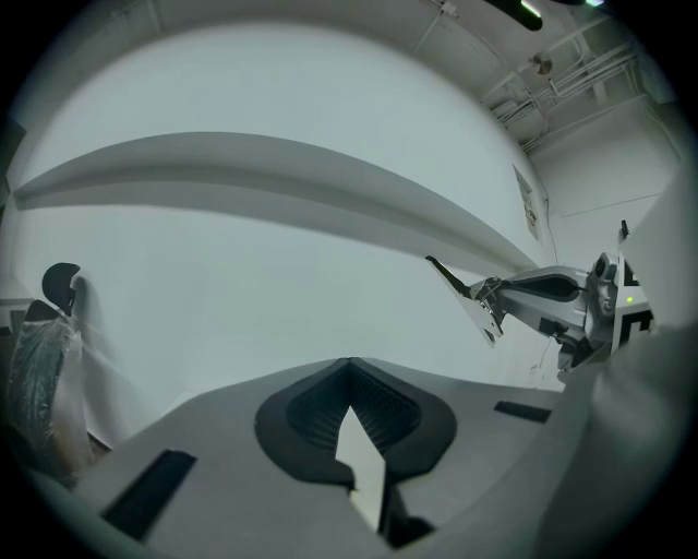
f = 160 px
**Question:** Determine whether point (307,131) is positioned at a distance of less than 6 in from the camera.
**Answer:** No.

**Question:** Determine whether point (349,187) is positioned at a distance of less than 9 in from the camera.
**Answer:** No.

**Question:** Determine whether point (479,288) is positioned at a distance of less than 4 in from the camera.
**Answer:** No.

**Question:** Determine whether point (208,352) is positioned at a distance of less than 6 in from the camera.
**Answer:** No.

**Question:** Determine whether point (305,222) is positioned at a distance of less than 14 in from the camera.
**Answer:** No.

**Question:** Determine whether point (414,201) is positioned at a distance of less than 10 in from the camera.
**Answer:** No.

